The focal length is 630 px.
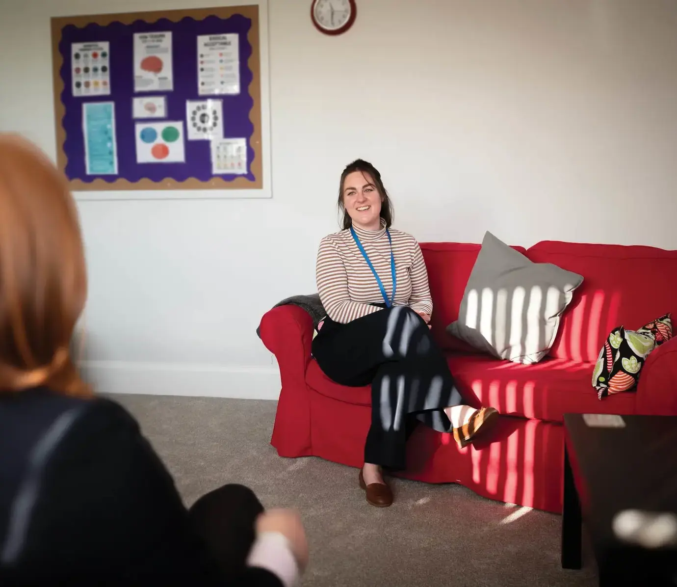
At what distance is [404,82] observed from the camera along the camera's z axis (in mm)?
3172

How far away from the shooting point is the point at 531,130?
10.1 feet

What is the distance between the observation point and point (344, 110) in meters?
3.24

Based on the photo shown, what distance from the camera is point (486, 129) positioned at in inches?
123

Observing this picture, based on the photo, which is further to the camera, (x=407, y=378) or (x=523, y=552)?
(x=407, y=378)

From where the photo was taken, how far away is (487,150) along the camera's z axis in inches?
123

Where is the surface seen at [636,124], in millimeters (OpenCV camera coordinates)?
(1424, -805, 2990)

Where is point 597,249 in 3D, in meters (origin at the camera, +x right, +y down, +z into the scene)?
(1.02, -0.17, 2.46)

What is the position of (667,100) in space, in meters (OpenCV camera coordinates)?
(1.55, -0.91, 2.95)

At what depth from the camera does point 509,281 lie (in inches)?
95.2

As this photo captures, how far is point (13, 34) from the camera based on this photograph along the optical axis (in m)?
3.45

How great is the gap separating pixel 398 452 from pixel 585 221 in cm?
166

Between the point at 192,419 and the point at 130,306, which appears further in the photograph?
the point at 130,306

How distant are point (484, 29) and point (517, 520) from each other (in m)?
2.30

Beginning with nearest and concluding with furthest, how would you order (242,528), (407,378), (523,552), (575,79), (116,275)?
(242,528) < (523,552) < (407,378) < (575,79) < (116,275)

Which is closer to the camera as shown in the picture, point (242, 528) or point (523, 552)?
point (242, 528)

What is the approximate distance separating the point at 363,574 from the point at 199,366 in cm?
205

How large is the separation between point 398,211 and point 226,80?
3.74 feet

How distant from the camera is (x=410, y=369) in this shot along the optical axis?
84.4 inches

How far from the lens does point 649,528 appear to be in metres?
0.99

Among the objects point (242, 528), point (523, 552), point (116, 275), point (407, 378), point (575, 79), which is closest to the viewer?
point (242, 528)

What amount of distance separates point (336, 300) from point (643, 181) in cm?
168

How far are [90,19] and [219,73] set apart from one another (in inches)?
30.7
